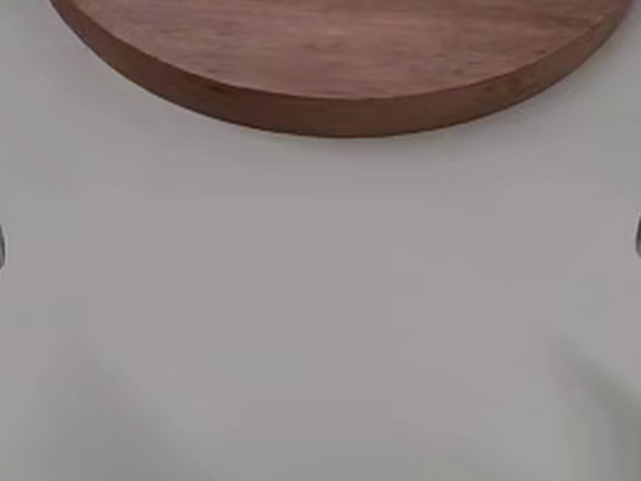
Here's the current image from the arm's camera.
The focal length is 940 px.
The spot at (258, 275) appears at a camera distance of 16 cm.
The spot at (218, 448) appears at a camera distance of 13 cm.
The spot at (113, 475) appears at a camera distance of 13 cm.
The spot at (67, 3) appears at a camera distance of 18 cm.
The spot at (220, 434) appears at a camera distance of 14 cm.
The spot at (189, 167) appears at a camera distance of 18 cm.
